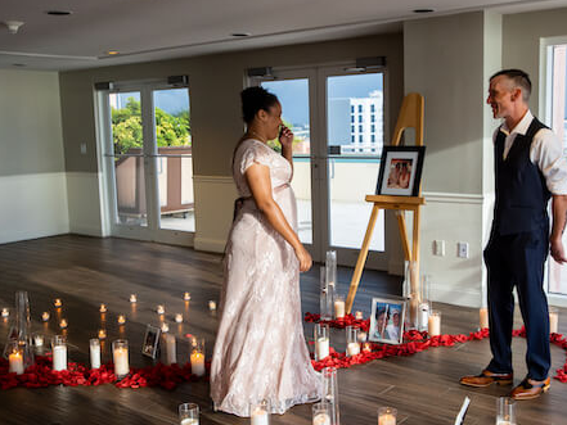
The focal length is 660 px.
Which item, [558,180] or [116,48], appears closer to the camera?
[558,180]

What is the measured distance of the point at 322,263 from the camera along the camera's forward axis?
23.8ft

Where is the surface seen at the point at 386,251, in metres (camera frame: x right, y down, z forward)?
(1.06, 0.40, 6.73)

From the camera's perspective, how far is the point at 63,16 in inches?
201

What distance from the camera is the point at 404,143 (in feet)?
19.1

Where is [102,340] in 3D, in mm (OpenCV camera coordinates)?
(-1298, 922, 4757)

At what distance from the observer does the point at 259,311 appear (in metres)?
3.33

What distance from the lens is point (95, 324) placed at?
523 cm

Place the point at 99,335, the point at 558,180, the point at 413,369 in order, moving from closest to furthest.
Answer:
the point at 558,180, the point at 413,369, the point at 99,335

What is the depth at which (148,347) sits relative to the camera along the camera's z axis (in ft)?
14.1

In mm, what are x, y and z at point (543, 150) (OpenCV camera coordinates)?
(1288, -306, 3214)

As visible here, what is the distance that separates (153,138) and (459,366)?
5.93 meters

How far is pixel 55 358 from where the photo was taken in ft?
13.4

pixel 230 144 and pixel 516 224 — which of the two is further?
pixel 230 144

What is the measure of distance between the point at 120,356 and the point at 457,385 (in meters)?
1.99

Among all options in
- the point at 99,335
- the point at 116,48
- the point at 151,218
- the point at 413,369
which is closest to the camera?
the point at 413,369

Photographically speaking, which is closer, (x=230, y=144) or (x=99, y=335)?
(x=99, y=335)

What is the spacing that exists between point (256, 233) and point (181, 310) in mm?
2428

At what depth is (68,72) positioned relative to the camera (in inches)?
377

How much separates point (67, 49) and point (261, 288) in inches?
191

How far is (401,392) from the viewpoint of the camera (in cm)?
365

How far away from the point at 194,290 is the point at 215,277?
538 mm

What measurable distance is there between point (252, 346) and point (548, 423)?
4.95 ft
